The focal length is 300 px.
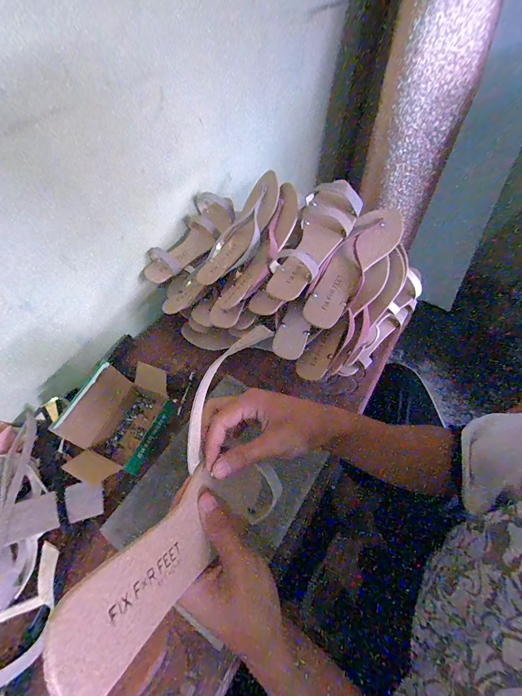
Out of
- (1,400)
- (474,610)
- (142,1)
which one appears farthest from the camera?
(1,400)

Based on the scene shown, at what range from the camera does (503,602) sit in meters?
0.241

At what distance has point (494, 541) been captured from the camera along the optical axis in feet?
0.928

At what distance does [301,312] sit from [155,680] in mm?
494

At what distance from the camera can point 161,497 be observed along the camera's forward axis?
1.488 ft

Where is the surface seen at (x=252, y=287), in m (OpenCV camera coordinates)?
(-0.013, -0.094, 0.474)

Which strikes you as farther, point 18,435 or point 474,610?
point 18,435

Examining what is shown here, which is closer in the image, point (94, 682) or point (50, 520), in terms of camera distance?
point (94, 682)

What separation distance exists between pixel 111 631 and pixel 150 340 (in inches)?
17.67

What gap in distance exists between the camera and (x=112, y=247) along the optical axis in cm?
50.2

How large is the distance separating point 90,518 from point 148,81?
613 mm

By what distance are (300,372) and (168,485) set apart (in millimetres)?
268

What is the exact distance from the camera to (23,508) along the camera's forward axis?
0.405 meters

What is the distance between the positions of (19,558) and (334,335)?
1.728ft

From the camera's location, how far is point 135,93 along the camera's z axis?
428mm

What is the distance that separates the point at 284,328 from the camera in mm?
494

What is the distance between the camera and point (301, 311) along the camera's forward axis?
0.479 meters

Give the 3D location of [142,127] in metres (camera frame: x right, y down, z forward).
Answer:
(-0.178, -0.331, 0.458)

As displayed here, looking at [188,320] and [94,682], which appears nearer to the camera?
[94,682]

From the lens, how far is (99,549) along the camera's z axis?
1.324 feet

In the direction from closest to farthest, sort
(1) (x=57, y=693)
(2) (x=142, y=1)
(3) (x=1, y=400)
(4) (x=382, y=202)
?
1. (1) (x=57, y=693)
2. (2) (x=142, y=1)
3. (3) (x=1, y=400)
4. (4) (x=382, y=202)

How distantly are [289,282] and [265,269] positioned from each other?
44 millimetres

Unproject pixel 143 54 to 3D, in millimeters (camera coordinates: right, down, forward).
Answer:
(-156, -389, 404)
